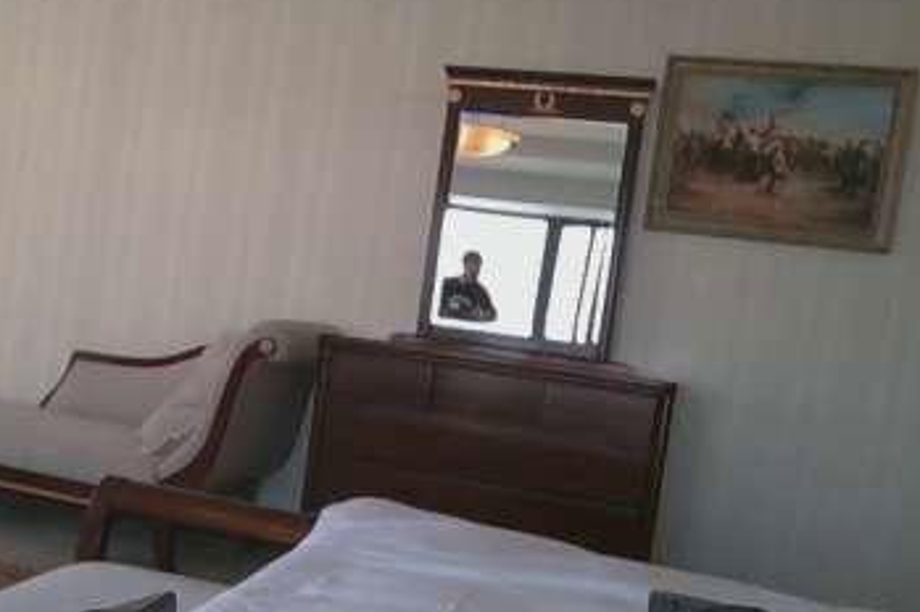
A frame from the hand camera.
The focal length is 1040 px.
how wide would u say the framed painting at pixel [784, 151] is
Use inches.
It's about 30.8 inches across.
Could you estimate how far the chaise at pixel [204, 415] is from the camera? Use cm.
Roughly 334.7 centimetres from the viewpoint.
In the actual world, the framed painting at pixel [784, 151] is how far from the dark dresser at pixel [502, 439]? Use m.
~1.374 metres
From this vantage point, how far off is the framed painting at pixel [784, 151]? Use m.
Roughly 3.476 metres from the viewpoint.
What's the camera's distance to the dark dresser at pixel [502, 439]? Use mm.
Depth: 3301 millimetres.
